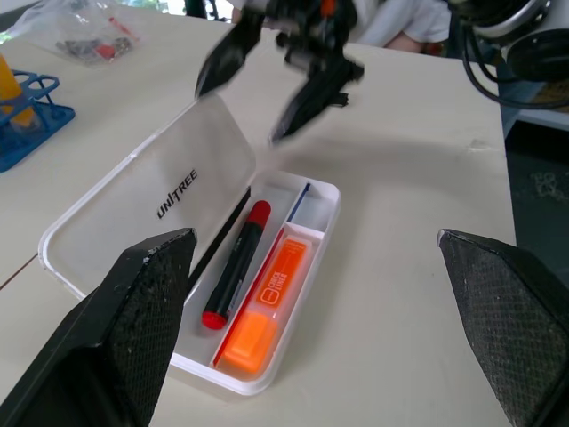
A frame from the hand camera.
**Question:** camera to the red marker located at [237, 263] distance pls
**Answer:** Somewhere near 27.5 centimetres.

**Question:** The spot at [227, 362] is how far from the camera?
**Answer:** Depth: 22.7 centimetres.

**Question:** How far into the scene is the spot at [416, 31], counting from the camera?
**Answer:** It's about 86.0 centimetres away.

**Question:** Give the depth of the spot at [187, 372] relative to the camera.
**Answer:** Depth: 23.3 centimetres.

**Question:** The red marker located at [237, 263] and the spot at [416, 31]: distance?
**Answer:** Looks like 84.6 centimetres.

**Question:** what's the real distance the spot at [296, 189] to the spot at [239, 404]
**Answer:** ~19.6 centimetres

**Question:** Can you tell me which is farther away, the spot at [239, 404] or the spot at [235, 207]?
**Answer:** The spot at [235, 207] is the more distant one.

